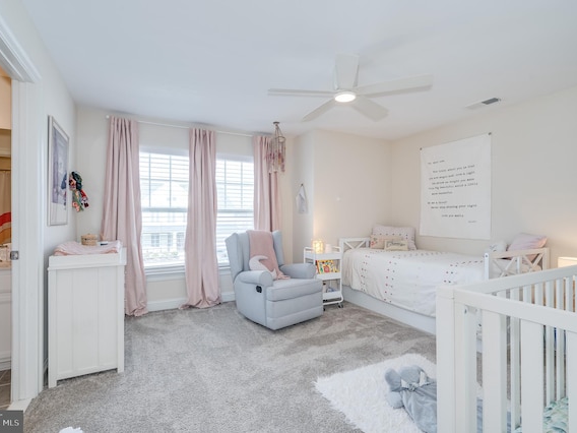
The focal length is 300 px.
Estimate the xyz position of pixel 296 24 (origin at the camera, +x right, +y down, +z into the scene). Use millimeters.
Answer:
(45, -1212, 1891)

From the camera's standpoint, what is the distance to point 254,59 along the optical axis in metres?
2.30

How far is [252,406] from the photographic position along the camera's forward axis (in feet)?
5.98

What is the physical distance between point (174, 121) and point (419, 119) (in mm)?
3062

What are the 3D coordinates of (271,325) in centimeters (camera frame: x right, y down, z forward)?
(-17, 107, 293)

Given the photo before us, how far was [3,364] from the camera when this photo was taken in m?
2.16

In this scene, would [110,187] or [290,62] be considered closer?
[290,62]

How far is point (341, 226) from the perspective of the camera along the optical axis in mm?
4350

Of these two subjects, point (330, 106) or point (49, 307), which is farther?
point (330, 106)

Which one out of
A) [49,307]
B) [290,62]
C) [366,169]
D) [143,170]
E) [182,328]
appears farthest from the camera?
[366,169]

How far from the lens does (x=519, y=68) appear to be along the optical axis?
249 cm

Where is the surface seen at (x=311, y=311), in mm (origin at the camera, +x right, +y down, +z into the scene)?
(241, 1021, 3218)

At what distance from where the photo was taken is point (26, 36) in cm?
174

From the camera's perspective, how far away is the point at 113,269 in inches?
83.8

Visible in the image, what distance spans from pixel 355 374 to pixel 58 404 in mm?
1932

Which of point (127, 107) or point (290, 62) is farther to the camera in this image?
point (127, 107)

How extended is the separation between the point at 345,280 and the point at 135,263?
263 cm

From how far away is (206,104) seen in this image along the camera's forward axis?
319cm

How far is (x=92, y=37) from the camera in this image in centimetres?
199

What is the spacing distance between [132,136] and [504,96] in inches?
158

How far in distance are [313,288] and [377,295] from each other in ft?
2.72

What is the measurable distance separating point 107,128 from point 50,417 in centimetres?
286

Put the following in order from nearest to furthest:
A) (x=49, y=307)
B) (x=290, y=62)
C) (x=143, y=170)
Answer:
(x=49, y=307)
(x=290, y=62)
(x=143, y=170)
